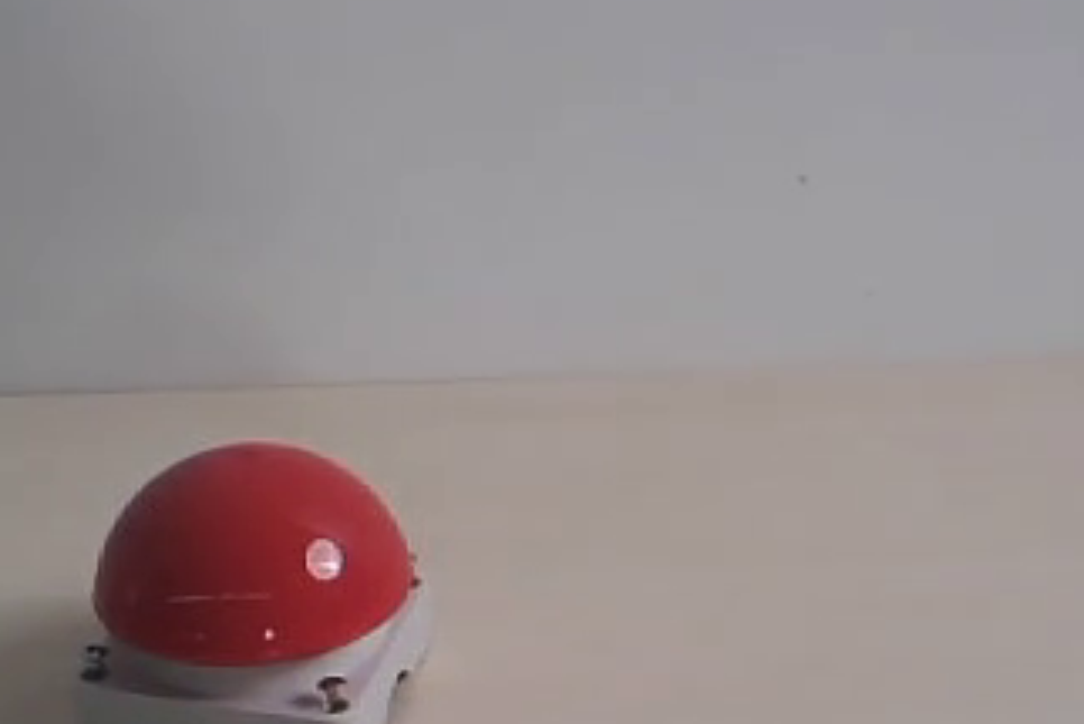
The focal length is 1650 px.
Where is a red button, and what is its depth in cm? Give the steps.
Position in the image: (257, 553)
Edges: (102, 553), (409, 553)
Span in pixels = 409 - 102 = 307 px
True span ≈ 8.5 cm
Depth = focal length · true span / span in pixels = 1650 · 8.5 / 307 = 45.7 cm
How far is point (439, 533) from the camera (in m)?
0.58
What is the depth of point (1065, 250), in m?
0.65
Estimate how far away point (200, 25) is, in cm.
61.4
